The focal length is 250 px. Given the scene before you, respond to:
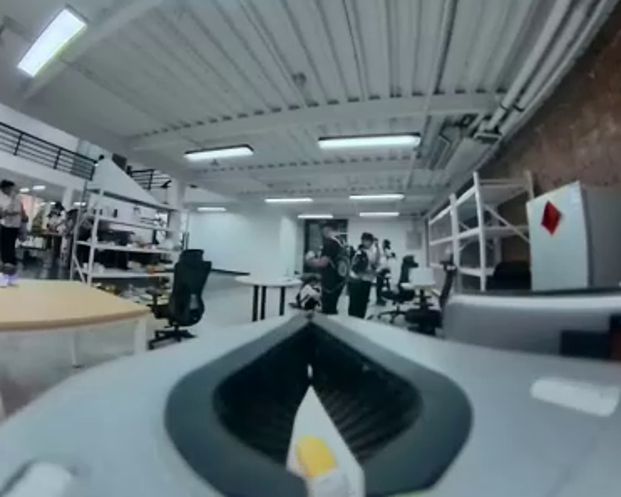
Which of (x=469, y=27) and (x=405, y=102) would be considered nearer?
(x=469, y=27)

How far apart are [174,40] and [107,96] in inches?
55.10

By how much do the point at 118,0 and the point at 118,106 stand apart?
1.685 meters

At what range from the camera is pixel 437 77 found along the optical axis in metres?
1.790

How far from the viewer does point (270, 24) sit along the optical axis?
129.0cm

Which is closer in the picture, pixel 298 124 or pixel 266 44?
pixel 266 44

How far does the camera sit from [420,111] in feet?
6.872

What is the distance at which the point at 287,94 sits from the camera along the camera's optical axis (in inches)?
86.23

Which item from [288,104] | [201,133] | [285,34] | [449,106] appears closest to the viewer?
[285,34]

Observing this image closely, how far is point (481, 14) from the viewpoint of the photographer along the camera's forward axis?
1036mm

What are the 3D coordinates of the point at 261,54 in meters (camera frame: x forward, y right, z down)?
(1.599, -0.385, -1.539)

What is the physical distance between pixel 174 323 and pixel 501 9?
3766 millimetres

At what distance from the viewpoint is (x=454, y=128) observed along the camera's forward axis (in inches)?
96.74

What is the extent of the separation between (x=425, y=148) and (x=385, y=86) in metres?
1.682

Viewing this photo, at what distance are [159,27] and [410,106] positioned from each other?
2.330m

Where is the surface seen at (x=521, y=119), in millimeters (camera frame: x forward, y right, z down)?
(1839, 2104, -1146)

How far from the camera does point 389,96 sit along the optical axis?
2.130 m

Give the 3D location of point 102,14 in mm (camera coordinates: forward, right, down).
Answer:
(952, -1501, -1586)

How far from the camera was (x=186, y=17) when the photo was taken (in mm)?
1155

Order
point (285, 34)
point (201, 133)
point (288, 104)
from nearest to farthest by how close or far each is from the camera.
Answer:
point (285, 34)
point (288, 104)
point (201, 133)

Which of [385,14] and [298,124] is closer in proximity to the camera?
[385,14]

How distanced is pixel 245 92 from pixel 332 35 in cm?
112.4

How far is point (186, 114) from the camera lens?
2.539 m
